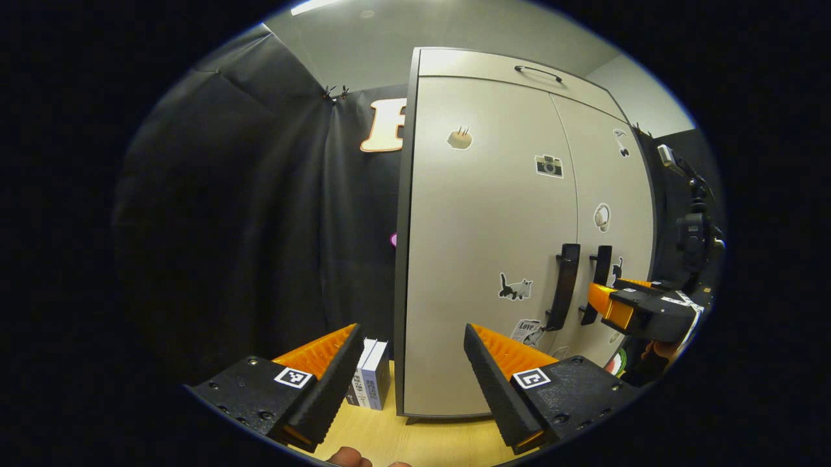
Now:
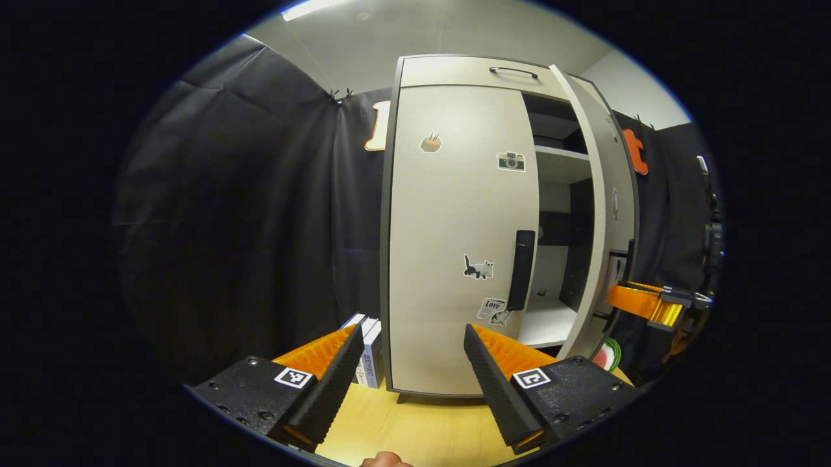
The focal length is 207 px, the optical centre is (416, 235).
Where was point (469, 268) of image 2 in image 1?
[504, 289]
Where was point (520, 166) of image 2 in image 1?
[558, 172]
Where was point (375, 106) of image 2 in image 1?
[373, 105]
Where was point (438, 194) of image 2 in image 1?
[470, 199]
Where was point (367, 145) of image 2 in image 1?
[364, 146]
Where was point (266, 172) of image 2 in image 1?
[251, 169]
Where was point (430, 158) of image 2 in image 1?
[458, 155]
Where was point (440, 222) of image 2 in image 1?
[472, 232]
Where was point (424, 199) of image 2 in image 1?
[453, 204]
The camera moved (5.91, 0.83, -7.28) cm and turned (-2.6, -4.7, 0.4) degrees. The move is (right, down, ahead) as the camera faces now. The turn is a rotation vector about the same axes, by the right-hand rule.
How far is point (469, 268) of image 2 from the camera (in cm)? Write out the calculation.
Same point in image 1: (504, 289)
Lens distortion: too large to triangulate
Depth by eye ~ 33.3 cm
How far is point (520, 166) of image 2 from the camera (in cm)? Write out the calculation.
Same point in image 1: (558, 172)
Lens distortion: too large to triangulate
Depth by eye ~ 30.0 cm
